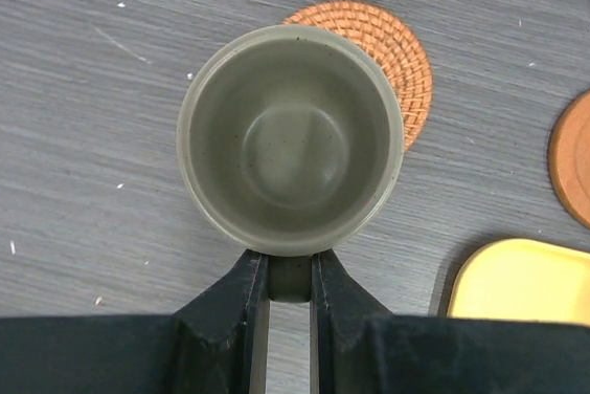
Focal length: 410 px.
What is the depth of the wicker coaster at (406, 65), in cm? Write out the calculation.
Actual span ≈ 8.4 cm
Opposite edges: (323, 2), (428, 111)
Span in the image = √((428 - 323)² + (111 - 2)²) = 151 px
Distance from the camera = focal length × actual span / span in the image = 410 × 8.4 / 151 = 22.8 cm
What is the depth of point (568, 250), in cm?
22.0
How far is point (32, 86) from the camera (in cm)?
22.8
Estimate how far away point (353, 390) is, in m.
0.053
